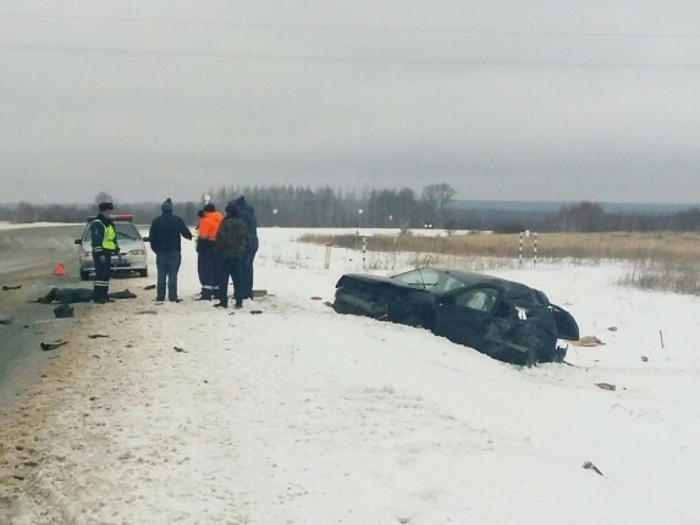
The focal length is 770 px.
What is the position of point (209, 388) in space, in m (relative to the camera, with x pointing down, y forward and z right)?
(1.35, 8.25, -1.50)

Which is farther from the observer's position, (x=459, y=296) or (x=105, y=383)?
(x=459, y=296)

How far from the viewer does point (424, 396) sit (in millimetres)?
8282

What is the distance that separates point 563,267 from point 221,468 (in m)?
26.9

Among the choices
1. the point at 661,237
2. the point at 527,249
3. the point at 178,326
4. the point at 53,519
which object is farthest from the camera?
the point at 661,237

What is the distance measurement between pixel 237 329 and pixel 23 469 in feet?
18.4

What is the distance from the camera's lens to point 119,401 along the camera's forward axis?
7719 mm

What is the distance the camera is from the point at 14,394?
8.06m

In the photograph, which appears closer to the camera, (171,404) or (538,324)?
(171,404)

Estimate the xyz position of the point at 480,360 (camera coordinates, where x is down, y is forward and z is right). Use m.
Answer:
(1.51, 11.95, 2.01)

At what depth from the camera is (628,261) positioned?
107 feet

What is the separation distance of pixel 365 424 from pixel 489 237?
142ft

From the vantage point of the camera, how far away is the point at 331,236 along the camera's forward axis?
161 feet

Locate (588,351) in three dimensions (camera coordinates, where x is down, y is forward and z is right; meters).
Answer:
(1.93, 16.93, 5.19)

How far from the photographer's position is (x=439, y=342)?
40.0 feet

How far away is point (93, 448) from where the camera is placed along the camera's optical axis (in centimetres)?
636

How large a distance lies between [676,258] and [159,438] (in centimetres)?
2990

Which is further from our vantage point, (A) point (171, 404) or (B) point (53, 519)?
(A) point (171, 404)

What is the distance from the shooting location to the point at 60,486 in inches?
220

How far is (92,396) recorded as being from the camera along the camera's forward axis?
7911mm

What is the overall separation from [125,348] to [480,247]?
2927cm

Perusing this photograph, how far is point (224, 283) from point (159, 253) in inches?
65.6

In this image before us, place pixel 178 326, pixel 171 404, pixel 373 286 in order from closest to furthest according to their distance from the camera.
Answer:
pixel 171 404
pixel 178 326
pixel 373 286
